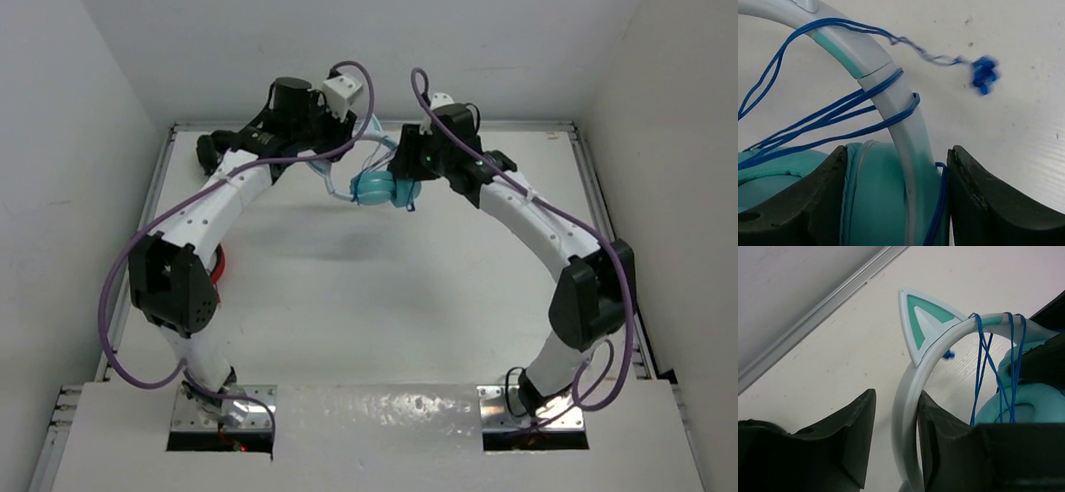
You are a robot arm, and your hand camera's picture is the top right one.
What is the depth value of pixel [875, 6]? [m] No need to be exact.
0.41 m.
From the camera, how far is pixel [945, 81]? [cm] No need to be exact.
37 cm.
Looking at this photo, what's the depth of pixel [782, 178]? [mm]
161 mm.
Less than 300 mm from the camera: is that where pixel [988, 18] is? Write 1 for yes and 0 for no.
0
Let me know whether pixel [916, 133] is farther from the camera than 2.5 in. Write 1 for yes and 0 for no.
1
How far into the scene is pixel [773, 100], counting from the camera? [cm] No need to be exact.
45 cm.
